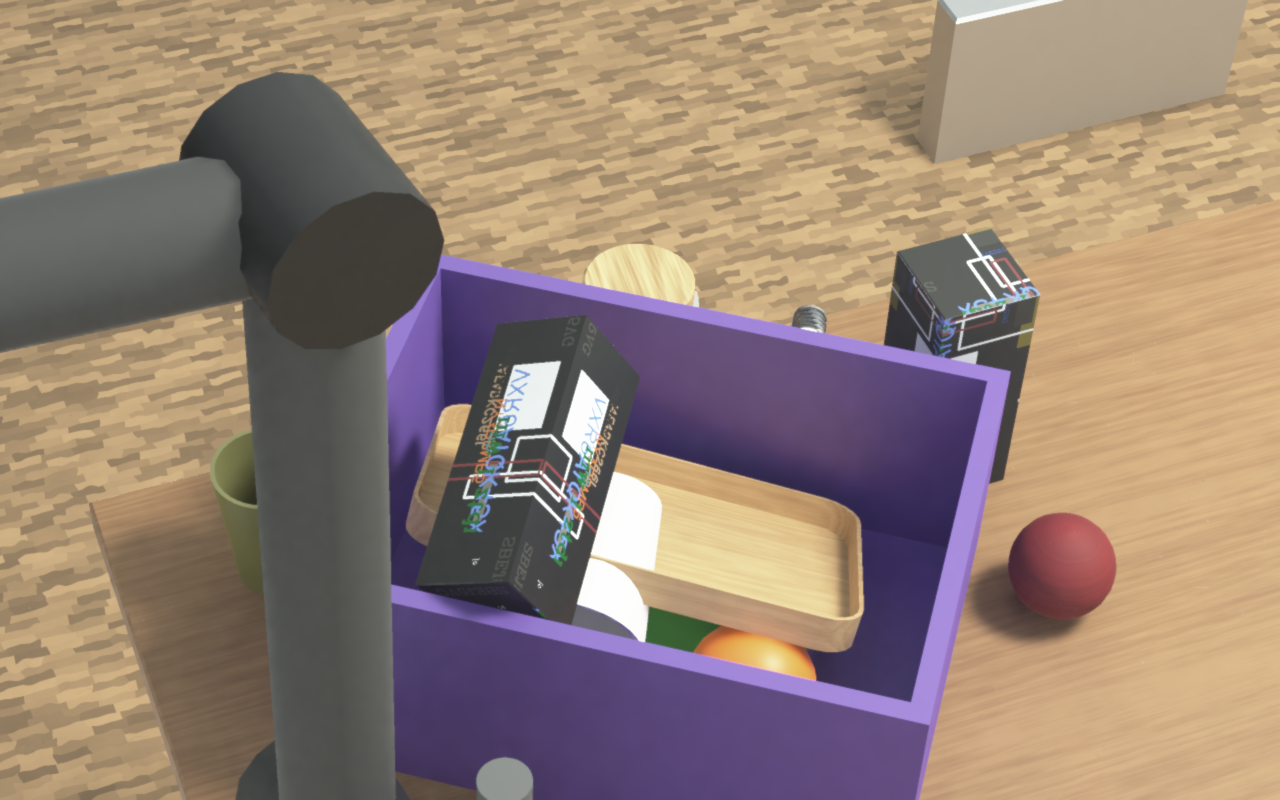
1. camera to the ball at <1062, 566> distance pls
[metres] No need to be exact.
1.7
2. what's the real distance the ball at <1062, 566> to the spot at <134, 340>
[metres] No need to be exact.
1.4
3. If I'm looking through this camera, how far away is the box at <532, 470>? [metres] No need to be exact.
1.5
